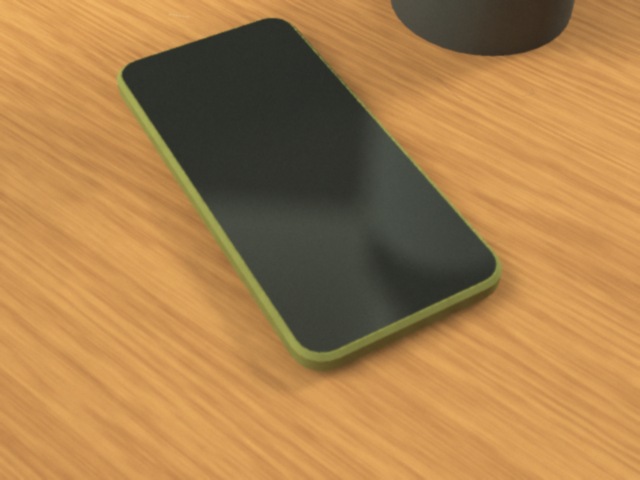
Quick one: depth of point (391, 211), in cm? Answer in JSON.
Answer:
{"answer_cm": 32.3}
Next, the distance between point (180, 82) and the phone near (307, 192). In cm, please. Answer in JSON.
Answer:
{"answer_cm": 7.2}
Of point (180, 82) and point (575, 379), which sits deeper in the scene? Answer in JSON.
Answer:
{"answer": "point (180, 82)"}
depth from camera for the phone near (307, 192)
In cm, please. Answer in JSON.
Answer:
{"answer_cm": 32.8}
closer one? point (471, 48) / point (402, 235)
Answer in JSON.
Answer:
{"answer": "point (402, 235)"}
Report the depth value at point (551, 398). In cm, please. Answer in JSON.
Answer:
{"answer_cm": 28.7}
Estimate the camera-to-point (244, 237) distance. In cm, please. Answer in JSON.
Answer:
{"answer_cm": 31.4}
